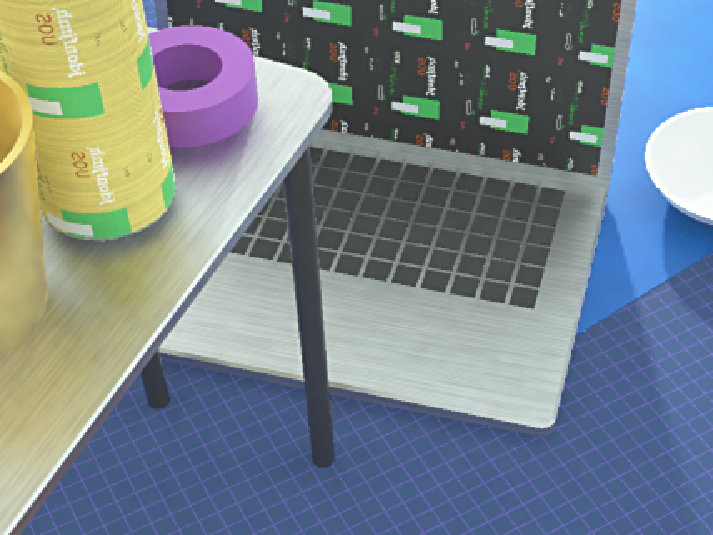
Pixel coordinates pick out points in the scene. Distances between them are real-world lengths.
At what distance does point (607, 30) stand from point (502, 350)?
211 mm

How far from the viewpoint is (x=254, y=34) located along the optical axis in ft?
2.92

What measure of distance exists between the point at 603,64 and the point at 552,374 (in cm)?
20.4

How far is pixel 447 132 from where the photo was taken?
895mm

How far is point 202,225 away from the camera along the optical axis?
1.713 feet

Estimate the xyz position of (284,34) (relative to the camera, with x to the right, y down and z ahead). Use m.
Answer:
(-0.048, -0.155, 0.884)

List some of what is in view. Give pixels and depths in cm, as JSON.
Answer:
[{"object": "laptop", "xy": [420, 127], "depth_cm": 89.9}]

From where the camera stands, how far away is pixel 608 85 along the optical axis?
0.83 metres

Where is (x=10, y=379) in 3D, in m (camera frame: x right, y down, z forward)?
(-0.121, 0.039, 0.471)

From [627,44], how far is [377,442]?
0.29 meters

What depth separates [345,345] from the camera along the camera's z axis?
0.80 m

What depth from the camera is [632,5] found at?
796 mm

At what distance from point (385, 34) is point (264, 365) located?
0.23 meters

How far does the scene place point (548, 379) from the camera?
77.2cm

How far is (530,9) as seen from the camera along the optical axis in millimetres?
817
